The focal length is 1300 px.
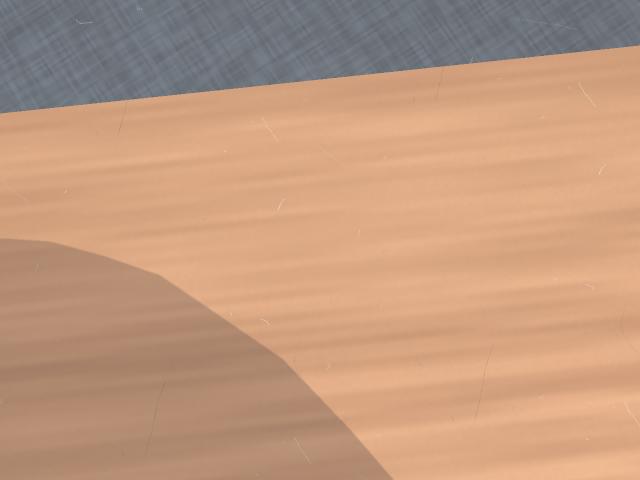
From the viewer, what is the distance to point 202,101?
0.22 metres

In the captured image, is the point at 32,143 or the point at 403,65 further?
the point at 403,65

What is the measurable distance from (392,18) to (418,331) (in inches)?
14.39

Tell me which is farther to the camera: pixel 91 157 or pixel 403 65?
pixel 403 65

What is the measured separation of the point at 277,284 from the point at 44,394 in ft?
0.14

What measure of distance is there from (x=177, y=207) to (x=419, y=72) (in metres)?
0.05

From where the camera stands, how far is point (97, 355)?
0.695 ft

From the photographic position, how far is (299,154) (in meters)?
0.22

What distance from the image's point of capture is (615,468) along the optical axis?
0.682 feet

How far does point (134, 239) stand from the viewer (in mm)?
215

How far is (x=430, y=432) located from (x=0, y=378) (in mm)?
70

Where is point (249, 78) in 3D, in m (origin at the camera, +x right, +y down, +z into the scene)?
(-0.030, -0.069, 0.557)

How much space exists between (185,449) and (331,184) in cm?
4.9

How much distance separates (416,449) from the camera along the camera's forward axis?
0.21m

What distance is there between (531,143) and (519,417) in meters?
0.04

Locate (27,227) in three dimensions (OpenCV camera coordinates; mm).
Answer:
(-48, -2, 215)

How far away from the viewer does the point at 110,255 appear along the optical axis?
0.21 m

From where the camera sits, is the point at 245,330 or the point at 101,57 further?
the point at 101,57

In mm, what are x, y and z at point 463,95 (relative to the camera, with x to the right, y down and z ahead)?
(24, -24, 218)

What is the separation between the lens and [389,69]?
55.6cm

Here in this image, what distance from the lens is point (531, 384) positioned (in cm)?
21.0
